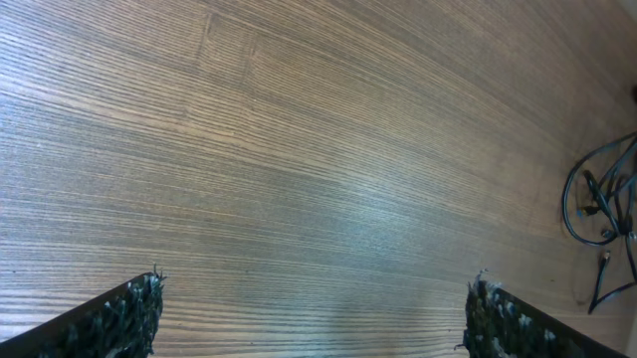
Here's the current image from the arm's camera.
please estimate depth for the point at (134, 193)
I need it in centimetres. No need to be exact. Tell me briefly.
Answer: The z-distance from the camera to the point at (134, 193) is 23 centimetres.
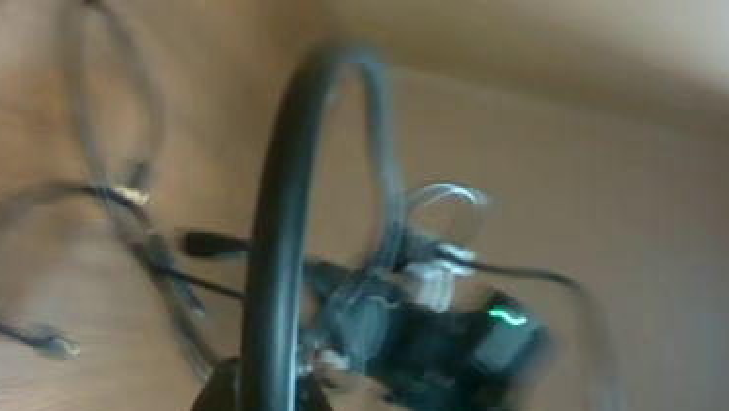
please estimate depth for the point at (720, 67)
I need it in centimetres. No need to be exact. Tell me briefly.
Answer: The z-distance from the camera to the point at (720, 67) is 84 centimetres.
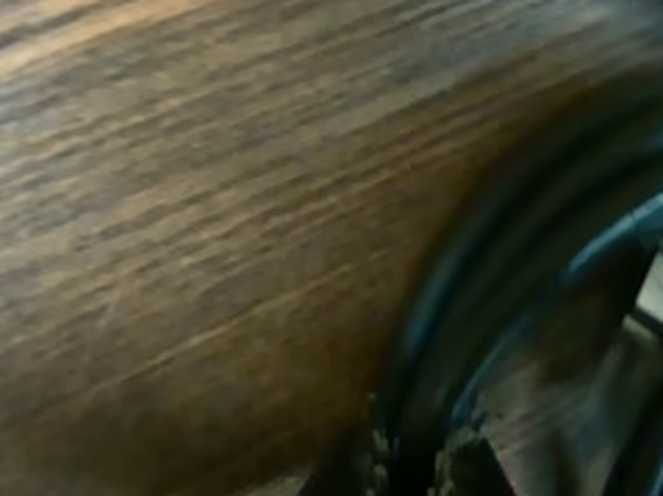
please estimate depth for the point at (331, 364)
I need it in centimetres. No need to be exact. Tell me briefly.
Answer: The z-distance from the camera to the point at (331, 364) is 10 centimetres.
